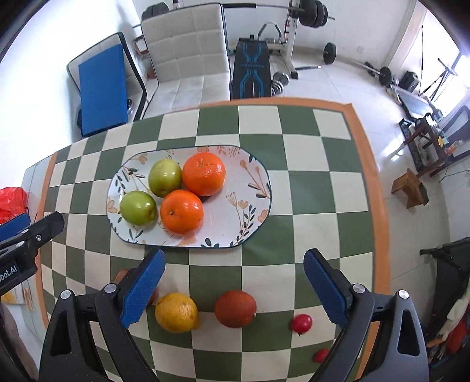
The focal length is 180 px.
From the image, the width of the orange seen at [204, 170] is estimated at 61 mm.
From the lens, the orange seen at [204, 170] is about 240 mm away.
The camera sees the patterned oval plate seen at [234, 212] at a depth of 270 mm.
